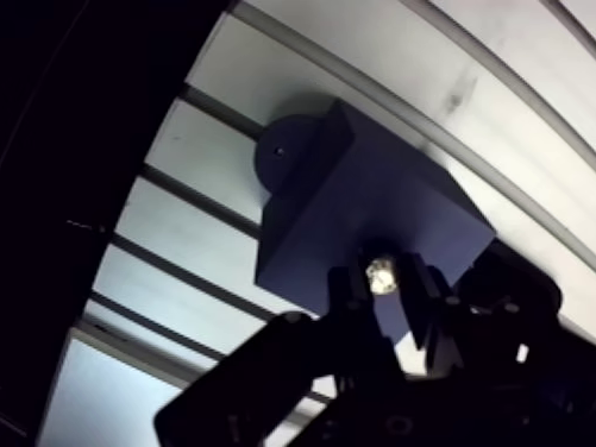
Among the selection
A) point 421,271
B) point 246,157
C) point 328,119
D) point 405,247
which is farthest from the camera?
point 246,157

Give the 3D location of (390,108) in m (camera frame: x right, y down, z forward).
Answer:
(0.048, -0.060, 0.229)

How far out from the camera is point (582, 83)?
215 mm

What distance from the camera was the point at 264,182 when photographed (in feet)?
0.76

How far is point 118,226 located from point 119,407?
15.5 centimetres

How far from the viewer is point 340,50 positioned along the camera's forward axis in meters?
0.21

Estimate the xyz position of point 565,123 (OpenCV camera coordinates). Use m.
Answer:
(0.159, -0.060, 0.233)

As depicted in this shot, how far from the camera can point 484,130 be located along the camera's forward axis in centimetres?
22.9

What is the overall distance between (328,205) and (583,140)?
0.18m

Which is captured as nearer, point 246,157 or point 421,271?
point 421,271

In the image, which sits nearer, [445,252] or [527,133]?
[445,252]

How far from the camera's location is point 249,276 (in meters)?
0.27

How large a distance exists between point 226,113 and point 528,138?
16.7cm

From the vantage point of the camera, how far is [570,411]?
8.8 cm

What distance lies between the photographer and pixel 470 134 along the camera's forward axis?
23.1 cm

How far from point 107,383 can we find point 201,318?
97mm

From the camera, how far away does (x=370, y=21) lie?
0.669 feet

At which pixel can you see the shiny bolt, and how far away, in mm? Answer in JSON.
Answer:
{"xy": [382, 272], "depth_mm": 172}
